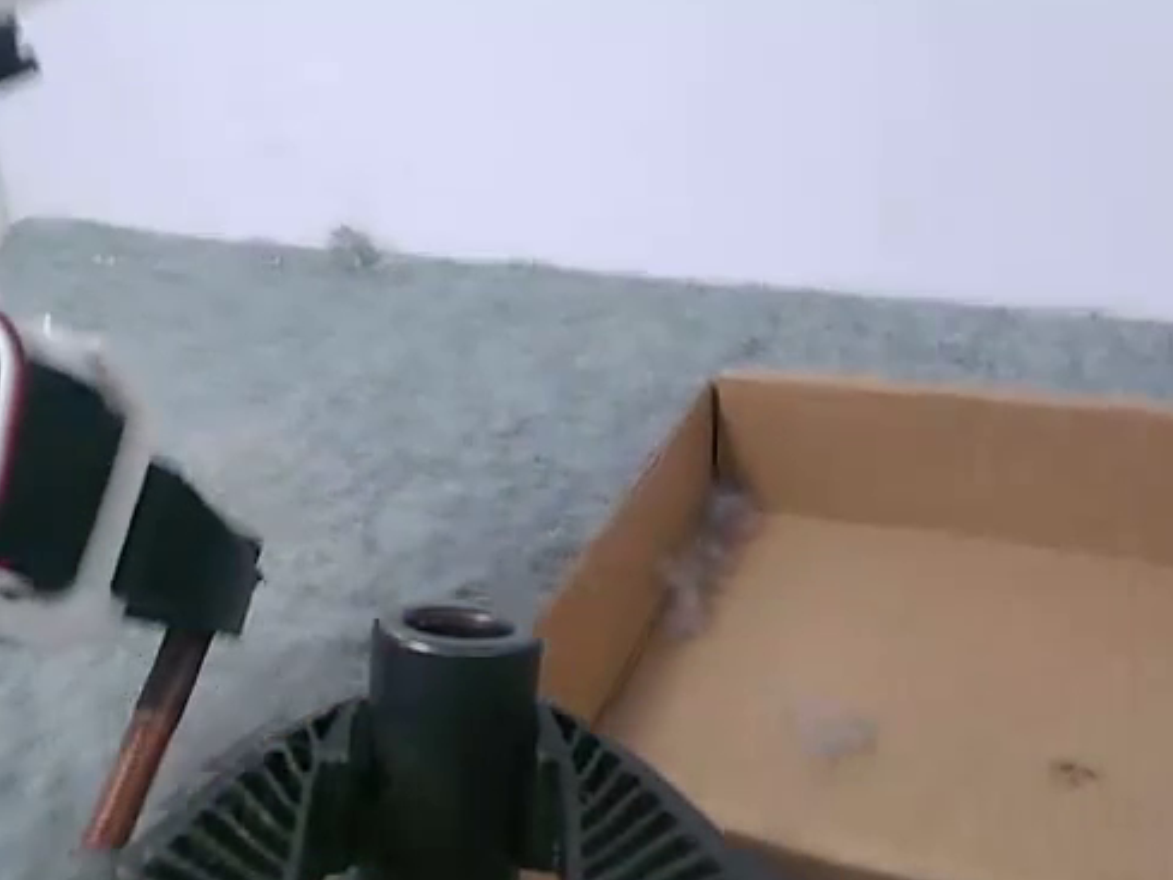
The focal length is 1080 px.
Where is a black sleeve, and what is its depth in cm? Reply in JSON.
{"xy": [442, 823], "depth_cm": 11.4}
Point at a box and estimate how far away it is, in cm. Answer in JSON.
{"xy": [975, 624], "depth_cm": 26.5}
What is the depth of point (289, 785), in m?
0.106
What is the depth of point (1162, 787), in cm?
21.7
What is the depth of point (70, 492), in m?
0.180
